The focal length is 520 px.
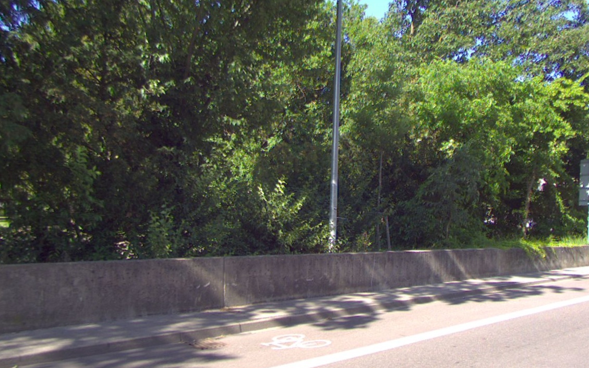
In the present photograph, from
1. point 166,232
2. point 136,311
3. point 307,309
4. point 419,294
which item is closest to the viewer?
point 136,311

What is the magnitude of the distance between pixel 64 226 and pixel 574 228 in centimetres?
2209

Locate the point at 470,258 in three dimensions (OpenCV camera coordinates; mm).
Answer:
(4646, 1914, 13926)

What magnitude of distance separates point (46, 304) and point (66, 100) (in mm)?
3431

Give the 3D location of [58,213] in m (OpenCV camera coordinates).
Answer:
(-3.65, 0.43, 7.76)

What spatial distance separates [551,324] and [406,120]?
8621mm

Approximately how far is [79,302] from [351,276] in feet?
18.3

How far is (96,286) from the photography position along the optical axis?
271 inches

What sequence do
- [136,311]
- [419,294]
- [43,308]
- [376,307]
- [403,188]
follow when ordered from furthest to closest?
1. [403,188]
2. [419,294]
3. [376,307]
4. [136,311]
5. [43,308]

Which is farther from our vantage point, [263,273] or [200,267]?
[263,273]

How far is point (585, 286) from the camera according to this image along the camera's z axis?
44.3 ft

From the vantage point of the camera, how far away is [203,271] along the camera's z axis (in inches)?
318

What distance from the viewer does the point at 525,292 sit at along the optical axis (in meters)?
12.2

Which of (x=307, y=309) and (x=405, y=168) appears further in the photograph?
(x=405, y=168)

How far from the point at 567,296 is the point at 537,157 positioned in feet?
34.9

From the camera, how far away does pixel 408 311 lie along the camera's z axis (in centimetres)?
919

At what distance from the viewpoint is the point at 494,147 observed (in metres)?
18.9

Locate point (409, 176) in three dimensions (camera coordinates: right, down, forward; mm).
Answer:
(3913, -207, 18181)

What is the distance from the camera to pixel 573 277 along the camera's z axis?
1604 centimetres

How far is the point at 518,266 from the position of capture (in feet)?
52.2

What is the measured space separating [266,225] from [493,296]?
17.2ft

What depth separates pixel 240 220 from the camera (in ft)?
30.7

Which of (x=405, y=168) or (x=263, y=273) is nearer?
(x=263, y=273)
